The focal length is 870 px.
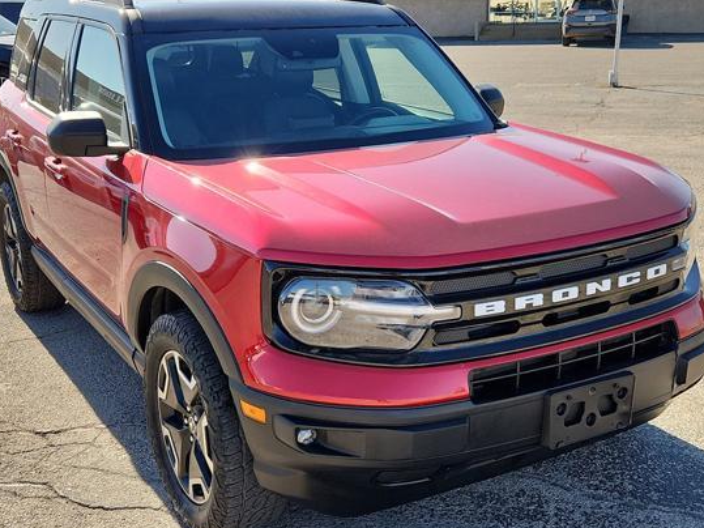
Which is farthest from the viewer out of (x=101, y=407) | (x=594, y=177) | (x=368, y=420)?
(x=101, y=407)

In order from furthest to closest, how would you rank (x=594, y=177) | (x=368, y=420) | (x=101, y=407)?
(x=101, y=407) > (x=594, y=177) > (x=368, y=420)

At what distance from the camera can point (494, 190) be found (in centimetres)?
286

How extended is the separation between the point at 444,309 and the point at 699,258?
4311mm

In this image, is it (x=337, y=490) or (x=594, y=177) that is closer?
(x=337, y=490)

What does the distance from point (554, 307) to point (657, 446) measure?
140 centimetres

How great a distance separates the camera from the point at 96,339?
199 inches

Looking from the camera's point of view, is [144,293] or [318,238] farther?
[144,293]

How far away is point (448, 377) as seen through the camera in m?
2.48

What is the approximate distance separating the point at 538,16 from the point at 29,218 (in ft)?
113

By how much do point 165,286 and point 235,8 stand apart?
151 centimetres

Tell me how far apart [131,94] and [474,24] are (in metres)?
35.9

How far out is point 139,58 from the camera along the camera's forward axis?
3.55m

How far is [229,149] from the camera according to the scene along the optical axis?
3402 millimetres

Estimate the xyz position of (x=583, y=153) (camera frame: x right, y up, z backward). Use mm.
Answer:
(903, 431, -3391)

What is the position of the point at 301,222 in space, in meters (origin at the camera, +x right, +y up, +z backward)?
(-0.15, 0.12, -2.57)

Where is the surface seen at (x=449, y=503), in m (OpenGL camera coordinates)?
(0.37, -0.92, -3.31)

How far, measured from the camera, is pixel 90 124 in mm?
3303

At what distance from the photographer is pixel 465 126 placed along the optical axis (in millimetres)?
3897

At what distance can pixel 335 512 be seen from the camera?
2.67 m

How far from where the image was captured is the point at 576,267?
267 cm

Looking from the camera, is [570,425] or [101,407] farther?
[101,407]

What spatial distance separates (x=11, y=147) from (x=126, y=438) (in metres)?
2.11
